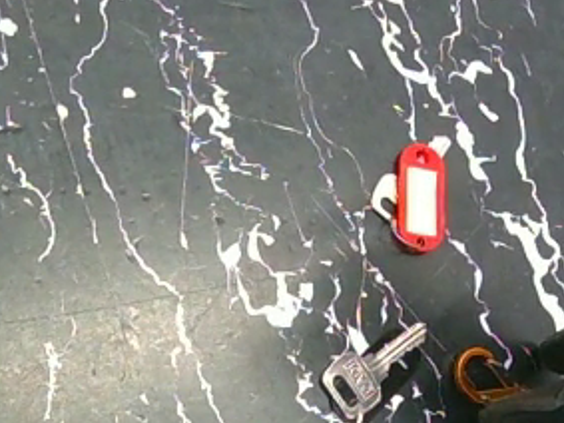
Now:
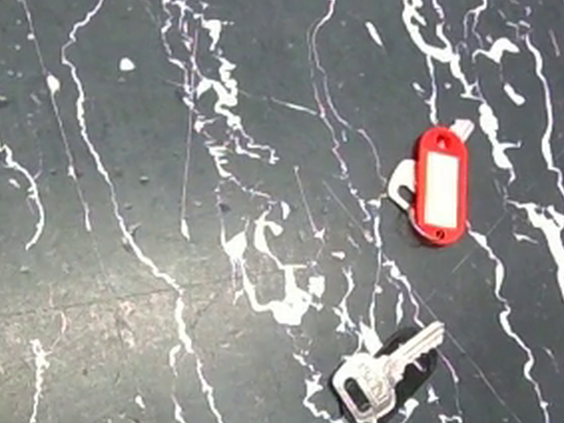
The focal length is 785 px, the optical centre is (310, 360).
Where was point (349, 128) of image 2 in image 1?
[334, 146]
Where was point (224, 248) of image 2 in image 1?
[220, 257]
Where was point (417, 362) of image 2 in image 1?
[401, 360]
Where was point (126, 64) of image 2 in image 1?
[128, 93]
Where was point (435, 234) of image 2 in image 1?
[416, 242]
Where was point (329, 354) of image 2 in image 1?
[319, 354]
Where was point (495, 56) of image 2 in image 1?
[469, 78]
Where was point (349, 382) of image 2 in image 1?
[338, 379]
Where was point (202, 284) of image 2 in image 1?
[200, 291]
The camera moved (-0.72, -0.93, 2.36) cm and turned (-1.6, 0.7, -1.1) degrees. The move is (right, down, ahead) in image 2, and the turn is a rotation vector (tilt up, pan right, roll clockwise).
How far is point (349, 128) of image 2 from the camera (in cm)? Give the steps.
In image 1: (334, 146)
Lens distortion: small
Without the rotation = (334, 146) rotated by (1.6, -0.7, 1.1) degrees = (329, 123)
Shift in x = 329 - 349 = -20 px
Pixels from centre = 329 - 310 = 19 px
Depth = (focal length × move right - pixels from centre × move ahead) / shift = (785 × (-0.72) - 19 × 2.36) / (-20) = (-565.2 - 44.84) / (-20) = -610.04 / (-20) = 30.5 cm
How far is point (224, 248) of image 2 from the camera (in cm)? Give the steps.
In image 1: (220, 257)
Lens distortion: small
Without the rotation = (220, 257) rotated by (1.6, -0.7, 1.1) degrees = (212, 233)
Shift in y = 233 - 248 = -15 px
Pixels from centre = 233 - 360 = -127 px
Depth = (focal length × move down - pixels from centre × move ahead) / shift = (785 × (-0.93) - (-127) × 2.36) / (-15) = (-730.05 - (-299.72)) / (-15) = -430.33 / (-15) = 28.7 cm
